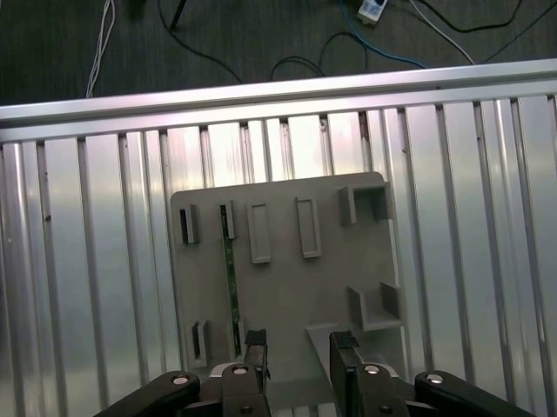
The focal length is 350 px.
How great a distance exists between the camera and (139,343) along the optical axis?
0.332 meters

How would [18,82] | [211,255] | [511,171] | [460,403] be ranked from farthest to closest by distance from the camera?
[18,82]
[511,171]
[211,255]
[460,403]

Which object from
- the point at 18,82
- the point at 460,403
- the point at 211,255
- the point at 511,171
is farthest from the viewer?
the point at 18,82

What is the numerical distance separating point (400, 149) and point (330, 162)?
0.239 ft

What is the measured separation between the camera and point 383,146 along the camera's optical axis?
1.135 ft

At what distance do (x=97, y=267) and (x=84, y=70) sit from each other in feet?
3.680

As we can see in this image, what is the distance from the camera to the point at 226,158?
33.9 centimetres

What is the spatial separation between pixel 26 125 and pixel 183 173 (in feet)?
0.530

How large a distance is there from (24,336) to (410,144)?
41.9 cm

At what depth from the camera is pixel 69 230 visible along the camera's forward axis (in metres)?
0.331

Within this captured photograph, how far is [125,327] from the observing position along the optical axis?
0.329 m

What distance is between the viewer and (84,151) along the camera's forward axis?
1.109ft

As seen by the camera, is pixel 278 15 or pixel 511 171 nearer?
pixel 511 171

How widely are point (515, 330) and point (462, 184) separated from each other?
156 mm

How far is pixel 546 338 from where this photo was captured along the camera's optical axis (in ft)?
1.127

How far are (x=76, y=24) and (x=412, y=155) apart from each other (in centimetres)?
132.8

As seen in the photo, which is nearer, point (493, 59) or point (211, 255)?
point (211, 255)

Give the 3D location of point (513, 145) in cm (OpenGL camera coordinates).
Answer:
(24.2, 7.0, -35.0)

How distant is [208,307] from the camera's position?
326 millimetres

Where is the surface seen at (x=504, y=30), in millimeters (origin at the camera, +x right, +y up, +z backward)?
(831, 670, -1247)

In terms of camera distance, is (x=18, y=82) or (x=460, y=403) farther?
(x=18, y=82)

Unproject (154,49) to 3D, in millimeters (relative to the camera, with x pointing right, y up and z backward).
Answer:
(-425, 568, -1186)

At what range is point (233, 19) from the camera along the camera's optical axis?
3.931 feet
